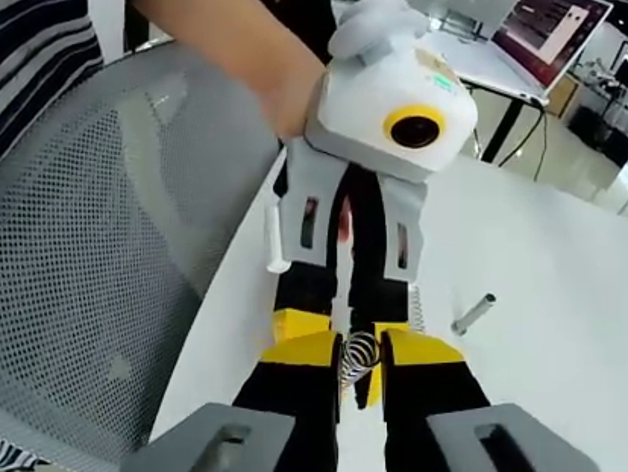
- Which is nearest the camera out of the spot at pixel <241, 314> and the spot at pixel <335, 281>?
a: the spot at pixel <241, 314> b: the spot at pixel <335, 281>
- b
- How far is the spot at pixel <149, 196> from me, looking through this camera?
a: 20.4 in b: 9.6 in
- b
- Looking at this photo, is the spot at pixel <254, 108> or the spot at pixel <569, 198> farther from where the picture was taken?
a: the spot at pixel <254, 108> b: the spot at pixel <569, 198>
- b
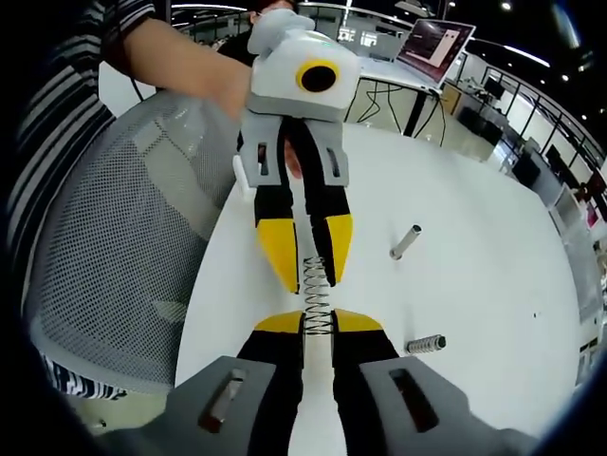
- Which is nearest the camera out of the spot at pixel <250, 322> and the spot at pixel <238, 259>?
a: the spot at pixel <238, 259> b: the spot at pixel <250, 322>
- b
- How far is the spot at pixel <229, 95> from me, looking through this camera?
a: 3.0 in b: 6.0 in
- b
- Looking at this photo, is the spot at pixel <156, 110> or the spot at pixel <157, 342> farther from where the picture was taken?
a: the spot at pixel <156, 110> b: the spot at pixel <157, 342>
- a
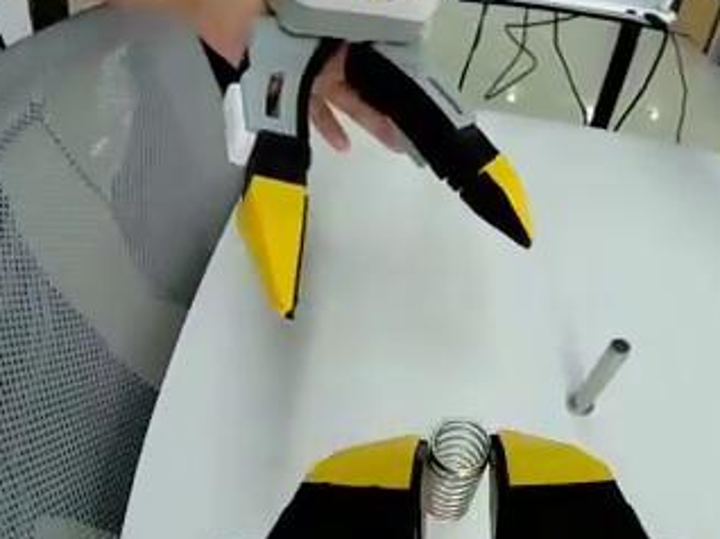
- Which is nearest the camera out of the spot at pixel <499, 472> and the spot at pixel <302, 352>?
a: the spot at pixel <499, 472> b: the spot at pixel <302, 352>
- a
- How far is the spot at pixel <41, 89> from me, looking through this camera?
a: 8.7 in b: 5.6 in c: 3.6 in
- a
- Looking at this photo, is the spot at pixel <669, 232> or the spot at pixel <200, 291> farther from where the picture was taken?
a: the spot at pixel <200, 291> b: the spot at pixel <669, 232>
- b
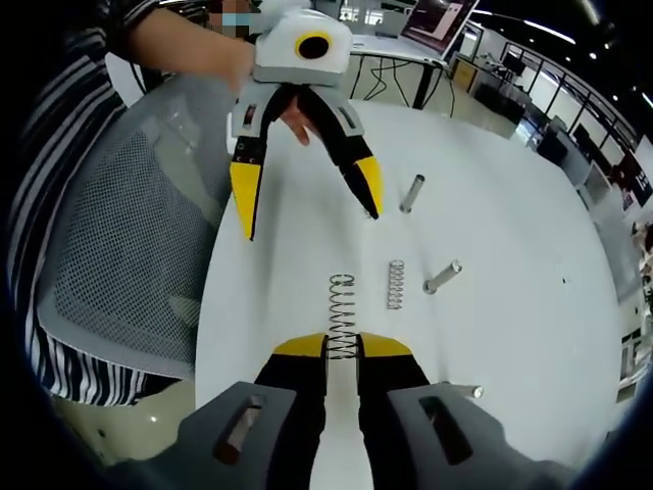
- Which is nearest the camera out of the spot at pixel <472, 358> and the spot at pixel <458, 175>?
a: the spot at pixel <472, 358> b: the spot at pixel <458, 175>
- a
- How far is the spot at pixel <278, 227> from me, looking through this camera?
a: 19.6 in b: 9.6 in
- b
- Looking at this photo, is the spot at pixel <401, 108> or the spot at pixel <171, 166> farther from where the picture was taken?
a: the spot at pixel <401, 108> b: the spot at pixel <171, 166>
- a
